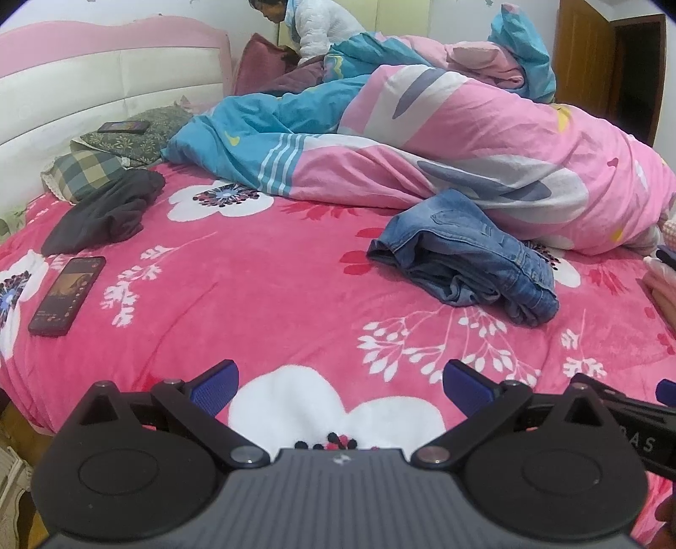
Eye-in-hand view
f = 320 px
Report the depth value at the spot at pixel (434, 302). Give it in millimetres. A rough figure will do. Digits only.
Answer:
402
Report the depth value at the spot at pixel (331, 380). Give it in millimetres. A rough figure will do. Digits only.
Answer:
291
Report the depth value at the spot at pixel (178, 332). Give it in millimetres. A rough figure will do. Digits only.
Answer:
314
Report the depth value at the spot at pixel (79, 209). Give it in millimetres. A rough figure will do. Digits only.
Answer:
455
Report the depth value at the spot at pixel (123, 377). Give it in millimetres. A rough figure will do. Digits only.
Answer:
249
Report the depth value at the spot at pixel (183, 291). Give it in millimetres. A rough figure will do. Digits only.
Answer:
367
